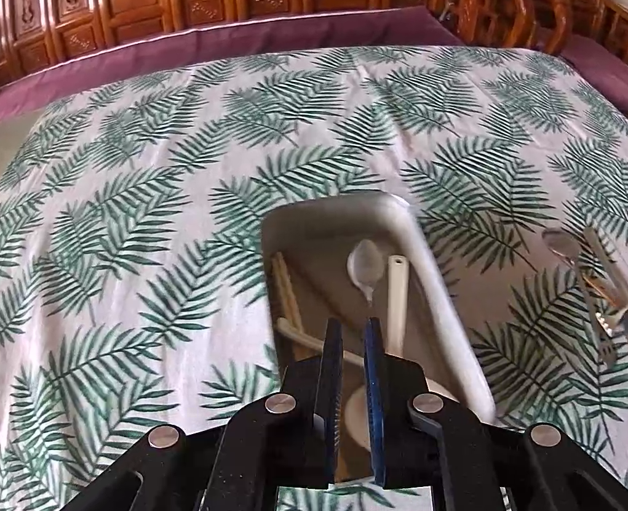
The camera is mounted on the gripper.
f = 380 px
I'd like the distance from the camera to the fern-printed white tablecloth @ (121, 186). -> 16.1 in
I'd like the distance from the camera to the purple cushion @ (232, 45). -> 36.0 in
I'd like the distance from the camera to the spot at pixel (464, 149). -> 16.8 in
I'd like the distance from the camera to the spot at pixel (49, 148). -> 18.9 in
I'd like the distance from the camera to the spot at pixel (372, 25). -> 38.2 in
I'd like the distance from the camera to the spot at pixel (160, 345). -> 11.4 in
